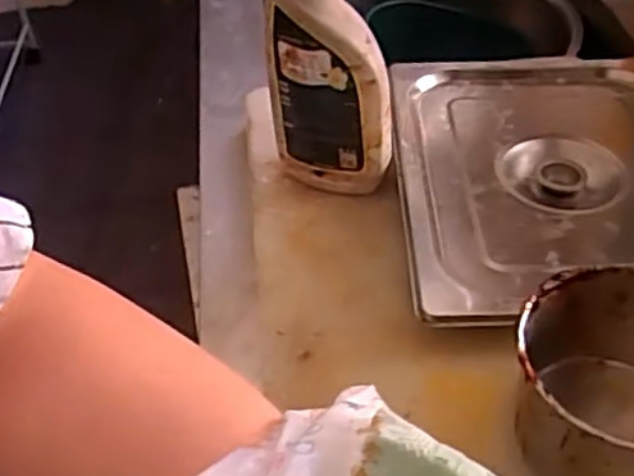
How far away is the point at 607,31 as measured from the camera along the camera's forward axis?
1.066m

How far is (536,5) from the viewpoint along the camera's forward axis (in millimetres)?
1048

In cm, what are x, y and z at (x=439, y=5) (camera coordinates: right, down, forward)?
(17.5, -33.0, 109.0)

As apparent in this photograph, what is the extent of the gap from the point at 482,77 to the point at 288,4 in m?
0.244

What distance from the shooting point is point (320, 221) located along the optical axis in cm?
62.4

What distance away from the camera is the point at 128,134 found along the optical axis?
88.62 inches

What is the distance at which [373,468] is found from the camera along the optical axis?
194mm

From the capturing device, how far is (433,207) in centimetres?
59.8

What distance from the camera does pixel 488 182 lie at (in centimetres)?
61.3

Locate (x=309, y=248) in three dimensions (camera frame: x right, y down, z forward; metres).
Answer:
(-0.006, 0.007, 0.614)

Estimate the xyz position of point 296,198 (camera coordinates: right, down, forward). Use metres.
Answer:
(-0.017, -0.034, 0.652)

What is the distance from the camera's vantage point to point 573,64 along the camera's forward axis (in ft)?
2.403

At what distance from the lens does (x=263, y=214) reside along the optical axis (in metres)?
0.643
